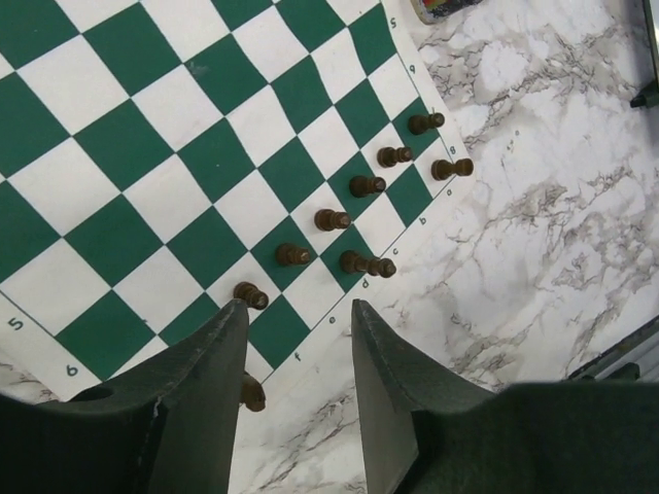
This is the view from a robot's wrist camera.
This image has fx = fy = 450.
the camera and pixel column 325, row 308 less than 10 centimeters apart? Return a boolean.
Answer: false
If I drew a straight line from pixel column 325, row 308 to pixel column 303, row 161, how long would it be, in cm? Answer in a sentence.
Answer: A straight line from pixel column 325, row 308 to pixel column 303, row 161 would be 10.4 centimeters long.
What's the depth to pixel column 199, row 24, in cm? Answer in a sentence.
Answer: Pixel column 199, row 24 lies at roughly 25.7 centimeters from the camera.
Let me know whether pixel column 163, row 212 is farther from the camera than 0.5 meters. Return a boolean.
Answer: false
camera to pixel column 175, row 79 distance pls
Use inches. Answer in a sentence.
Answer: Pixel column 175, row 79 lies at roughly 9.9 inches from the camera.
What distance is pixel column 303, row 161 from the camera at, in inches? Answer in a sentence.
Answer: In camera coordinates, pixel column 303, row 161 has a depth of 11.8 inches.
